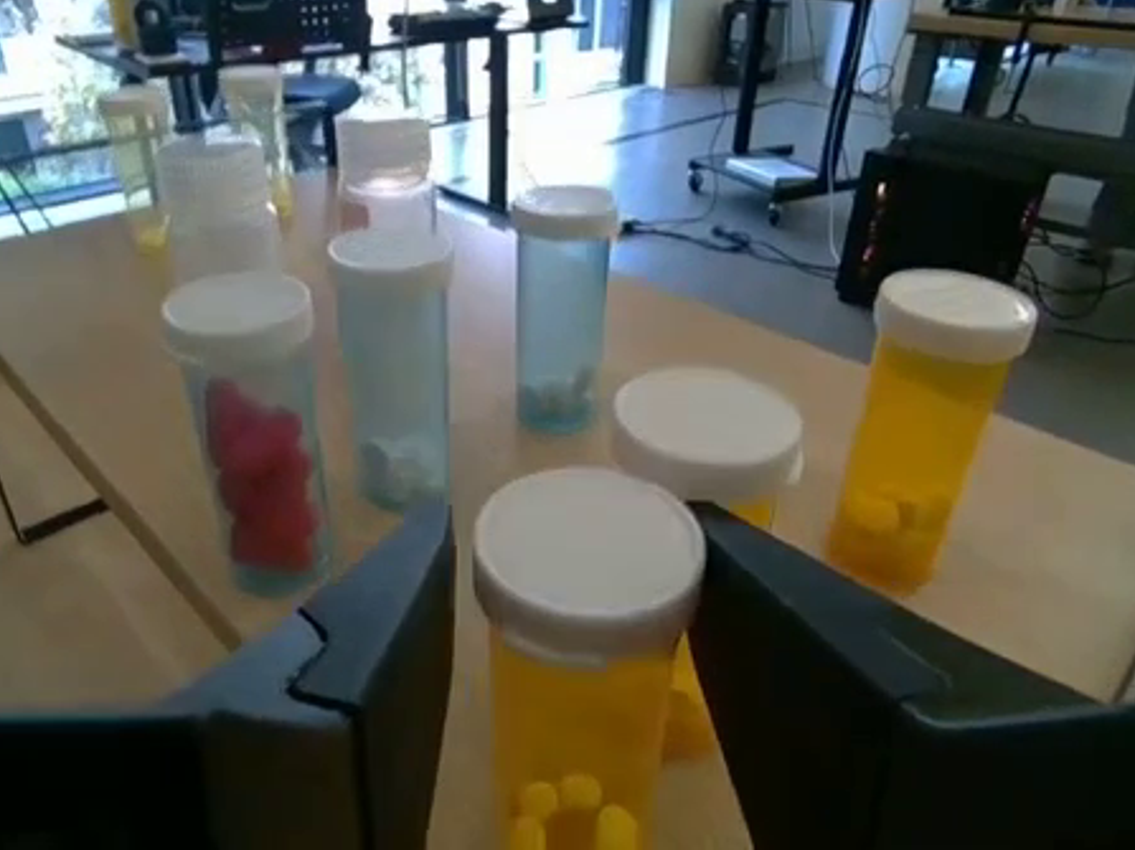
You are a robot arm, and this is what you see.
Question: Grasp planning: width of the white cap seen at (590,541)? Use millimeters. Roughly is fine. Leave out the unit.
Answer: 25

Question: how far between the white cap seen at (590,541) and the orange-yellow bottle seen at (955,320)
Use millimeters. Roughly is fine. Leave out the unit.
Answer: 91

Question: how far away is the orange-yellow bottle seen at (955,320) from the camera in this shot
Use millimeters. Roughly is fine. Leave out the unit.
Answer: 142

Question: How much distance separates the camera from the white cap seen at (590,541)? Use millimeters. Roughly is fine. Leave out the unit.
Answer: 91

